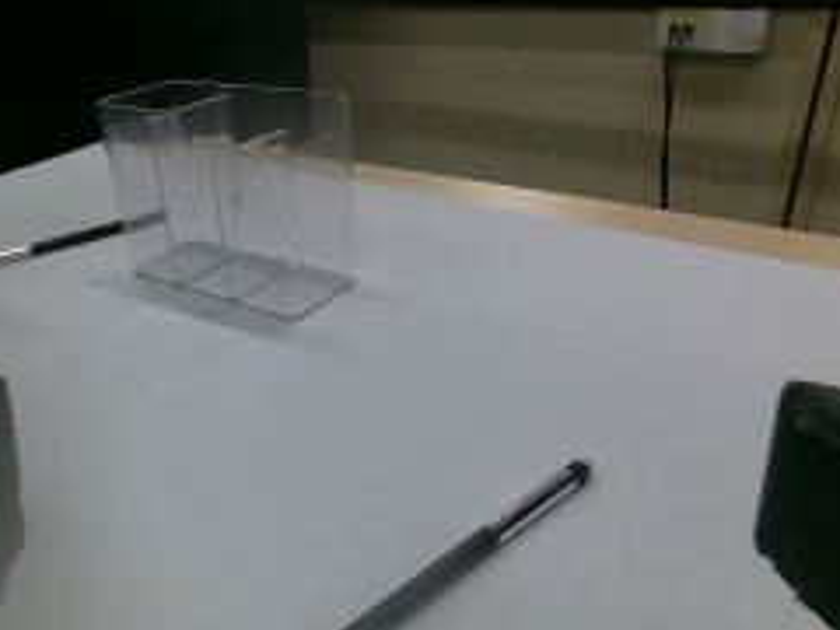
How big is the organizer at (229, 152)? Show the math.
Actual size ≈ 12.1 cm
Edge pixels: (222, 86), (233, 303)
Size in pixels = √((233 - 222)² + (303 - 86)²) = 217 px
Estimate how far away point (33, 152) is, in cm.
106.7
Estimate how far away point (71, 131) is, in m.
1.103
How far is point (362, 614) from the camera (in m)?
0.223
